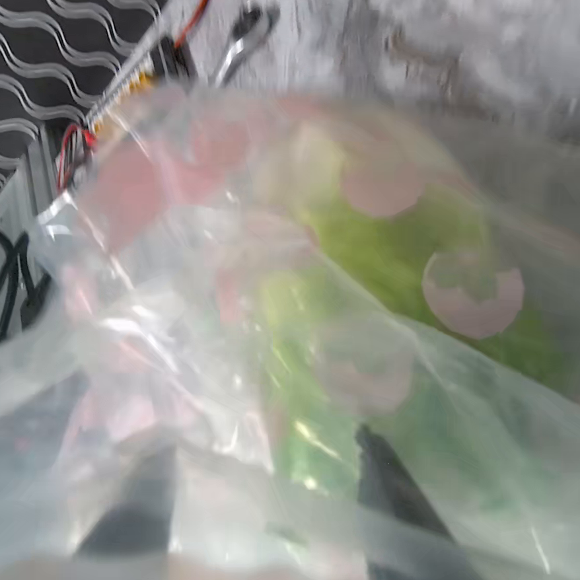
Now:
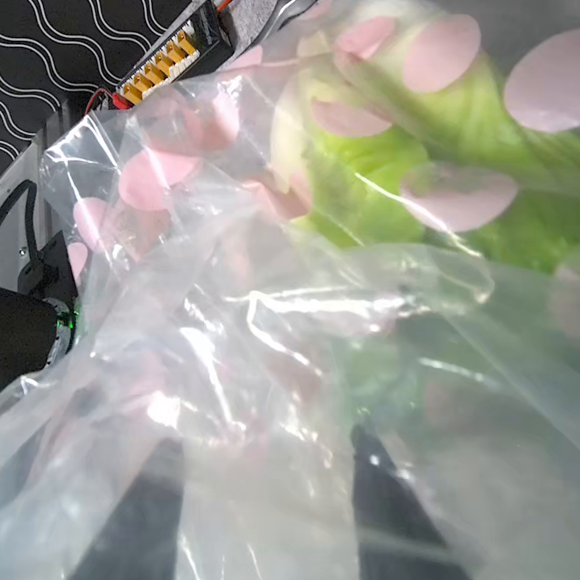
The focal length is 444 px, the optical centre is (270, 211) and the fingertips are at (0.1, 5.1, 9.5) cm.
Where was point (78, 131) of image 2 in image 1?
[61, 204]
